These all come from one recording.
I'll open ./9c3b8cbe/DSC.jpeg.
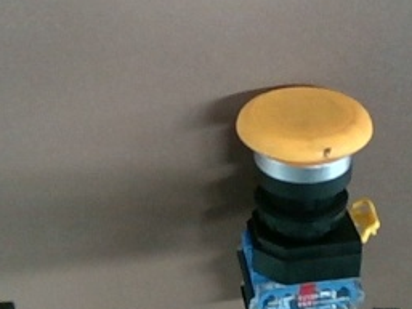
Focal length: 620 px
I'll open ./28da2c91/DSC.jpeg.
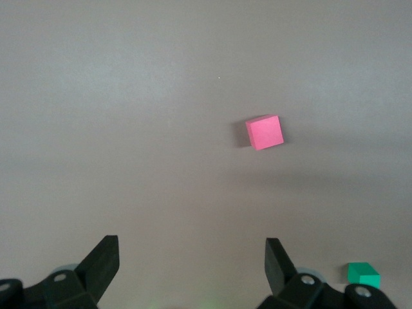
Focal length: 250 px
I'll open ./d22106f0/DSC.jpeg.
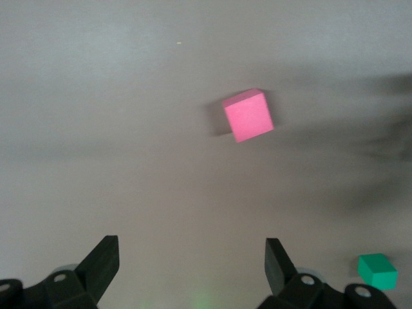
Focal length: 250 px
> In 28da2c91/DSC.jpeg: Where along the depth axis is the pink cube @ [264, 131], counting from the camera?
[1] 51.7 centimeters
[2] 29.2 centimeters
1
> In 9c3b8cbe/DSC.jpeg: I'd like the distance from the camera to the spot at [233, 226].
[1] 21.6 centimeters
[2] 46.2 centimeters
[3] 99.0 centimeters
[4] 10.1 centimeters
1
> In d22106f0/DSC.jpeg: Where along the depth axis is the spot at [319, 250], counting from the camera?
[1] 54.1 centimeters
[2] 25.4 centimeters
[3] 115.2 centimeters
1
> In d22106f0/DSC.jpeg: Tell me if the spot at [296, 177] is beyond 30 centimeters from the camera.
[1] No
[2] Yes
2
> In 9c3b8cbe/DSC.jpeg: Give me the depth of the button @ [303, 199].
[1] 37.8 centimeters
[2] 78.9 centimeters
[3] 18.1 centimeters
3
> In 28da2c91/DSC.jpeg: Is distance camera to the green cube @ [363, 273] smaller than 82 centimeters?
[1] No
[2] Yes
2
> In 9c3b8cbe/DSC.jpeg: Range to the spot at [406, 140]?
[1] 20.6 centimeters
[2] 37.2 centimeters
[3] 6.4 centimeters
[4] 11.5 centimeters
1
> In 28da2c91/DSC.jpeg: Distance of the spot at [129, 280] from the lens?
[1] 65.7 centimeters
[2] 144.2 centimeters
1
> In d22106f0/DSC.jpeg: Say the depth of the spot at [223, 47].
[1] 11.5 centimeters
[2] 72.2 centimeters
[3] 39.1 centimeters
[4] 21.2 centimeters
3
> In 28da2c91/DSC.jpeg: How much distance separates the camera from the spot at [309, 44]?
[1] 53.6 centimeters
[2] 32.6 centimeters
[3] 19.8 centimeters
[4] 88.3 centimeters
1
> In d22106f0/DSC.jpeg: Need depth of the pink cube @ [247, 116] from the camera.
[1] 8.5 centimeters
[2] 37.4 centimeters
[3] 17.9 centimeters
2
